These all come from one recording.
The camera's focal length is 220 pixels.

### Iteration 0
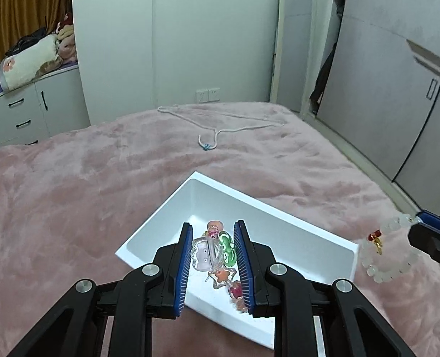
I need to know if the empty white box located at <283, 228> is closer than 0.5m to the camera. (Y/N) Y
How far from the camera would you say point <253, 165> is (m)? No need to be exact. Point <253, 165> sits 0.50m from the camera.
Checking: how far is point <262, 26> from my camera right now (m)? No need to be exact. The depth of point <262, 26> is 1.13m.
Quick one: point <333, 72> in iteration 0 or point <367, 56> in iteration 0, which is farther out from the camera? Seen from the camera, of point <367, 56> in iteration 0 and point <333, 72> in iteration 0 the further one is point <333, 72> in iteration 0.

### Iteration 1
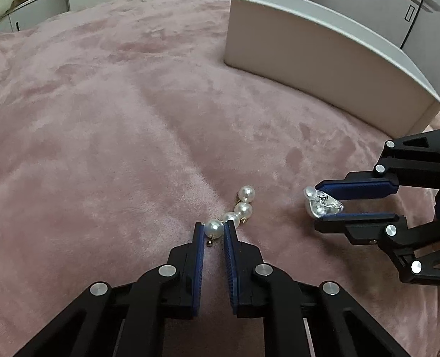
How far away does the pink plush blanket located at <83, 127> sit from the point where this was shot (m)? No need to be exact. Seen from the camera, the pink plush blanket located at <83, 127> lies at a depth of 0.14m.
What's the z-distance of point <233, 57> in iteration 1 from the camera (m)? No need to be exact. In camera coordinates, point <233, 57> in iteration 1 has a depth of 0.24m.
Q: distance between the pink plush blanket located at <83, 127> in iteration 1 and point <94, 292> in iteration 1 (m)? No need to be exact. The Euclidean distance from the pink plush blanket located at <83, 127> in iteration 1 to point <94, 292> in iteration 1 measures 0.13m.
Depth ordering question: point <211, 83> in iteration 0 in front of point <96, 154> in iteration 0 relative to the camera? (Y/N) N
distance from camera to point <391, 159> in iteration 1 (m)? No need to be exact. The range from the camera to point <391, 159> in iteration 1 is 0.12m.
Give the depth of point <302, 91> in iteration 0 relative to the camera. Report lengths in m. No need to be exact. The distance between the camera and point <302, 91> in iteration 0 comes out to 1.62m.
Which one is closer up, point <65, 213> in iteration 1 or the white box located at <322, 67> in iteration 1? The nearer to the camera, of point <65, 213> in iteration 1 and the white box located at <322, 67> in iteration 1, is point <65, 213> in iteration 1.
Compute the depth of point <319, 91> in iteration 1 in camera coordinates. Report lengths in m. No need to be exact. The depth of point <319, 91> in iteration 1 is 0.24m.
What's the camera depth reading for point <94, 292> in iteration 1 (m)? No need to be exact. From where the picture was taken, point <94, 292> in iteration 1 is about 0.06m away.
